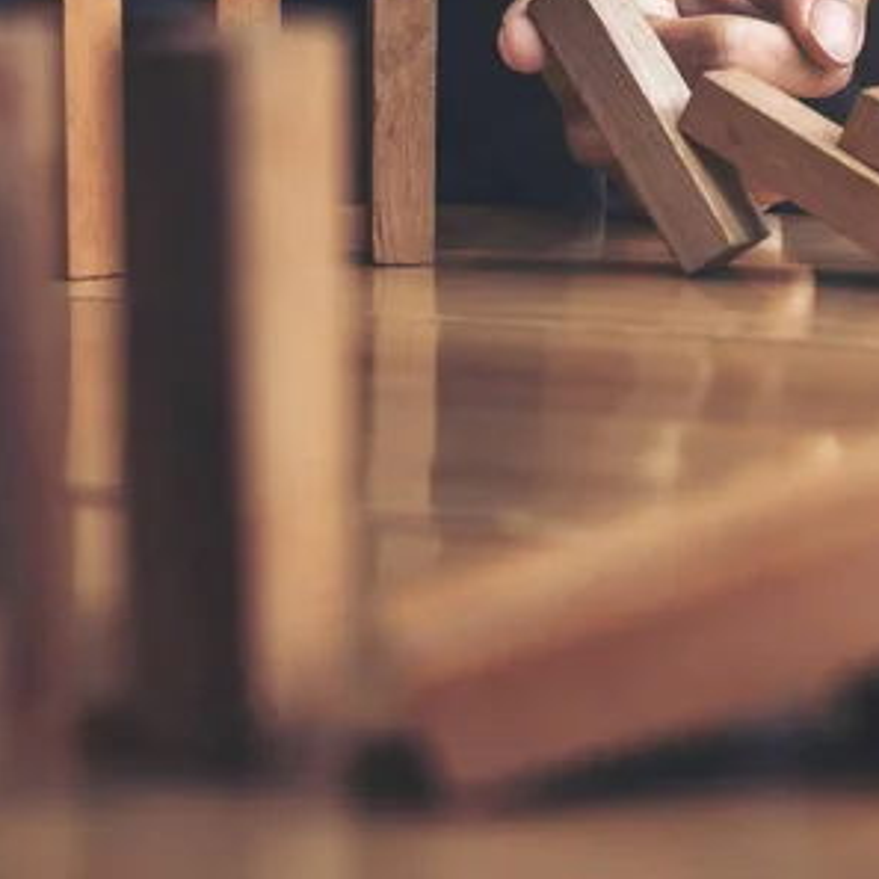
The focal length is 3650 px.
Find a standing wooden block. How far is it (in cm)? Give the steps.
Position in the image: (235, 395)
Endpoints: (235, 34), (235, 768)
Size in the image = 768 − 34 = 734 px
Actual size ≈ 7.1 cm
Distance = focal length × actual size / size in the image = 3650 × 7.1 / 734 = 35.3 cm
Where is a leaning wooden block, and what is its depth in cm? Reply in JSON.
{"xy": [756, 593], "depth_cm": 35.5}
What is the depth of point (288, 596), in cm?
35.6
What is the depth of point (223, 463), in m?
0.355
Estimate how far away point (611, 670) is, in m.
0.355
